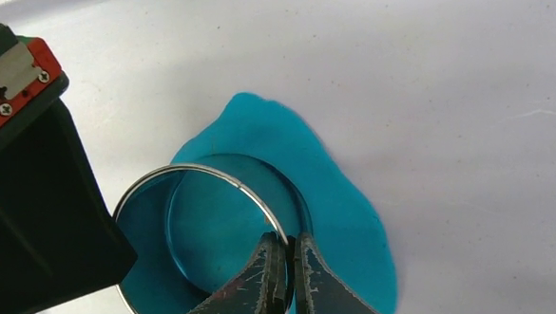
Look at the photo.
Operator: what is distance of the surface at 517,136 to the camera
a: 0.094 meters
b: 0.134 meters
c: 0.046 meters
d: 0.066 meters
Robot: b
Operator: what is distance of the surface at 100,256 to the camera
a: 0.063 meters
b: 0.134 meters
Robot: b
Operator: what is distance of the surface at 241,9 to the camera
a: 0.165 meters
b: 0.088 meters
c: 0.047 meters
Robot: a
